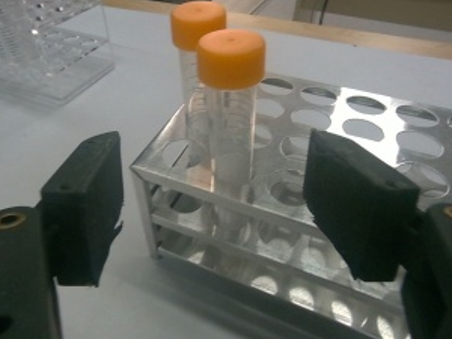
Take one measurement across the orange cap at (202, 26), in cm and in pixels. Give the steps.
True size ≈ 2.0 cm
Edge pixels: (171, 26), (225, 26)
Size in the image = 225 - 171 = 54 px
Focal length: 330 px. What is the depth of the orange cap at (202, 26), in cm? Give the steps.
Distance = focal length · true size / size in the image = 330 · 2.0 / 54 = 12.2 cm
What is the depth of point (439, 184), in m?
0.12
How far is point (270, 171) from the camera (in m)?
0.14
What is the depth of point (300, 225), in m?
0.11
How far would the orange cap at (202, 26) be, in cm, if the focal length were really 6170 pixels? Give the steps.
Distance = focal length · true size / size in the image = 6170 · 2.0 / 54 = 228.5 cm
